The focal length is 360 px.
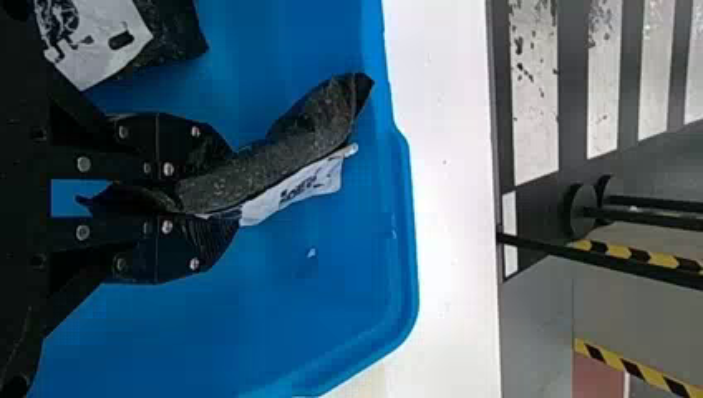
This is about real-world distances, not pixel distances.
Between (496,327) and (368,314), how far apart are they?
242mm

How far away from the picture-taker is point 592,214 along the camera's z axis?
2005 millimetres

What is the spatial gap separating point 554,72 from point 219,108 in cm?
200.0

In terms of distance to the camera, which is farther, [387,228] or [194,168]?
[387,228]

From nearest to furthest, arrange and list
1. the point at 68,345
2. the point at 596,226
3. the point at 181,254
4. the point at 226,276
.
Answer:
the point at 181,254
the point at 68,345
the point at 226,276
the point at 596,226

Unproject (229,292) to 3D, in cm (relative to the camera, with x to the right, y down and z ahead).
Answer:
(-7.6, 5.9, 22.2)

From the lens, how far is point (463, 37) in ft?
1.02

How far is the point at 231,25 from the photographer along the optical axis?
0.20 m

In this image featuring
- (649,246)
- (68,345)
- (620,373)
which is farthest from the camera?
(620,373)

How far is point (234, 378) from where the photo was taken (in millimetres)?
172

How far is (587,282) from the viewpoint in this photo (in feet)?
6.77

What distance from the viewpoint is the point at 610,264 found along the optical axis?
125.3cm

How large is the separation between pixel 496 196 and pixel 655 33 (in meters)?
1.98

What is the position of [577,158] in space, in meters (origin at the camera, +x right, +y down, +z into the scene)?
(1.279, -0.223, 2.018)

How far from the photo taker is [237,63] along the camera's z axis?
0.21 m

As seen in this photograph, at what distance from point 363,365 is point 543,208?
6.400 feet

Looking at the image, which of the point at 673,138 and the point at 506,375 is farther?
the point at 673,138

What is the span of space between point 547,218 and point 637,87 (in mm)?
1296

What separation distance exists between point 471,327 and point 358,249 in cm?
21.6

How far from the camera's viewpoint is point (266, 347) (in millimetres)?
190

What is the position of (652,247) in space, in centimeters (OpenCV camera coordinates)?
(158.8, 26.6, 187.7)

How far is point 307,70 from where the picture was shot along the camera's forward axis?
0.699 ft

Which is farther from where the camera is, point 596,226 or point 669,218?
point 596,226
